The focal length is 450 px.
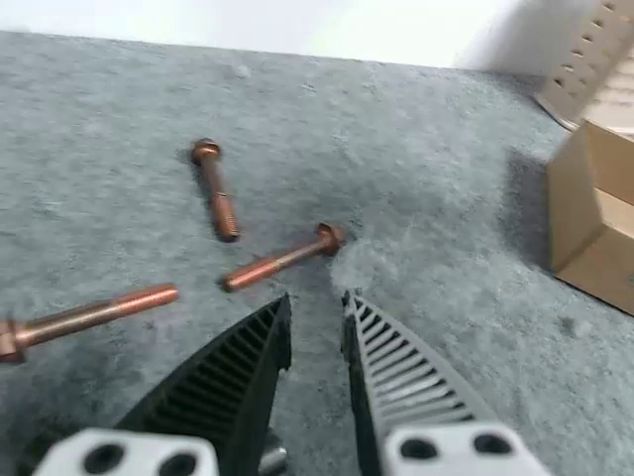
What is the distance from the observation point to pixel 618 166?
1.262ft

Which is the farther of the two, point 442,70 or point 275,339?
point 442,70

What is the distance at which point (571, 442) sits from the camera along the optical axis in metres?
0.220

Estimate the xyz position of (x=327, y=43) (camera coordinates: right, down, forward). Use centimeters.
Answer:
(1.1, -18.8, 43.4)

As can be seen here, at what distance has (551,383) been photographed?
0.792ft

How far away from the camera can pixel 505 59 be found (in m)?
0.529

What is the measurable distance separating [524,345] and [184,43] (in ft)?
1.150

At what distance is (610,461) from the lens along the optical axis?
0.716 feet

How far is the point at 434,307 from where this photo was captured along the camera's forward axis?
10.06 inches

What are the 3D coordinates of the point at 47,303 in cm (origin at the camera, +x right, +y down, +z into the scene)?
(-11.8, 2.9, 19.7)

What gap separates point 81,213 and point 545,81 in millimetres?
554

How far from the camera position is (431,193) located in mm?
332

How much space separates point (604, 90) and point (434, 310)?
0.355m

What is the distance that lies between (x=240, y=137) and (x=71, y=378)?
7.57 inches

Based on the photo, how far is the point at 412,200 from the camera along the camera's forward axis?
0.320 metres

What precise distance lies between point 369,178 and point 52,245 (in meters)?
0.203

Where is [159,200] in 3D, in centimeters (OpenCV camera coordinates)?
(-8.9, -2.1, 25.5)

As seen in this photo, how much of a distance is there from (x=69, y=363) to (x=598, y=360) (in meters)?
0.278

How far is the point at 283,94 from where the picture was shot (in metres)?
0.373

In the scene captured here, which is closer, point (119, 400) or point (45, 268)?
point (119, 400)

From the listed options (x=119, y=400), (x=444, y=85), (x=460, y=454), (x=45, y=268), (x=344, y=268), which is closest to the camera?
(x=460, y=454)

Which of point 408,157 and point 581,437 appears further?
point 408,157

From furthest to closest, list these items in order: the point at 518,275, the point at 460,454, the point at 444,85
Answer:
the point at 444,85 → the point at 518,275 → the point at 460,454
